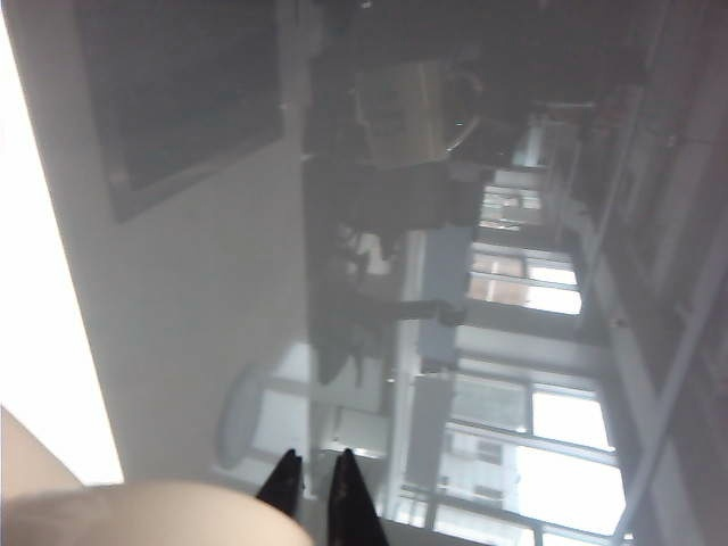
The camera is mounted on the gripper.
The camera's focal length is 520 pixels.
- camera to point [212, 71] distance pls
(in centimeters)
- 28.3 cm
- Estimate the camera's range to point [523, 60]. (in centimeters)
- 24.6 cm
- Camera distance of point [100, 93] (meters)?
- 0.305 m
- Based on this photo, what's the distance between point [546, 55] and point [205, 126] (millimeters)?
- 187 mm
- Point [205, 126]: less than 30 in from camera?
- yes
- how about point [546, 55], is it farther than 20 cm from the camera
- yes
